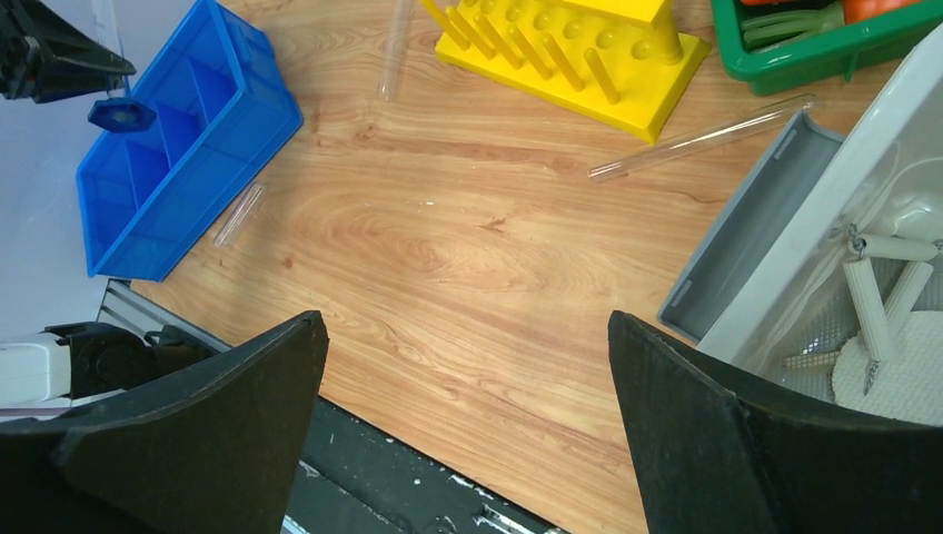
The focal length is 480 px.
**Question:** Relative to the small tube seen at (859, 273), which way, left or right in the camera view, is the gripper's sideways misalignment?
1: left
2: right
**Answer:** 1

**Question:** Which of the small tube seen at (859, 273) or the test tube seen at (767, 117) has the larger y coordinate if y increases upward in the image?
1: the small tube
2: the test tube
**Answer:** 2

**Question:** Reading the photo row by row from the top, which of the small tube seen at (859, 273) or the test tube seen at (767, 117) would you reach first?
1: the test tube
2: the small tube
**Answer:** 1

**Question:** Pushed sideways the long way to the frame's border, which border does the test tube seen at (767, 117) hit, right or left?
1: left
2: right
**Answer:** 1

